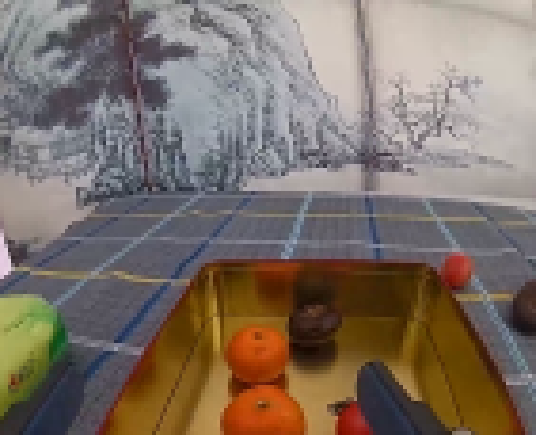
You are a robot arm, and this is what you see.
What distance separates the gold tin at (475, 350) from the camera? Around 155 millimetres
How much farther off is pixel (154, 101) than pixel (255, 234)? Around 253 millimetres
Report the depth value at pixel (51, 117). Around 694 millimetres
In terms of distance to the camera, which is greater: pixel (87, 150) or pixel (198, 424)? Pixel (87, 150)
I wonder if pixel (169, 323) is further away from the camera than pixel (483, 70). No
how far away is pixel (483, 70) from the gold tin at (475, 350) Around 756 millimetres
